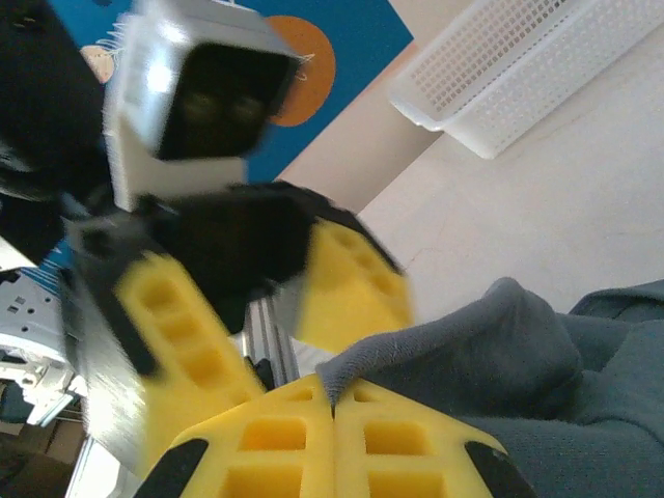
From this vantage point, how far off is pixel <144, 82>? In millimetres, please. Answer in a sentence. From the lens, pixel <144, 82> is about 126 millimetres away.
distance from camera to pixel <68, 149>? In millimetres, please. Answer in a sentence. The range from the camera to pixel <68, 149> is 168 millimetres.
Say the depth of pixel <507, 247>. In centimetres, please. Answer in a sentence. Pixel <507, 247> sits 43.8 centimetres from the camera.
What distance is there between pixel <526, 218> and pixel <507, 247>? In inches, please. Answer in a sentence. From pixel <526, 218> to pixel <507, 247> it is 1.6 inches.
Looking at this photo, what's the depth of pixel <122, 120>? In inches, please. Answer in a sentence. Pixel <122, 120> appears at a camera distance of 5.5 inches.
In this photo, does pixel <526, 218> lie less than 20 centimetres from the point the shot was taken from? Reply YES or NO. NO.
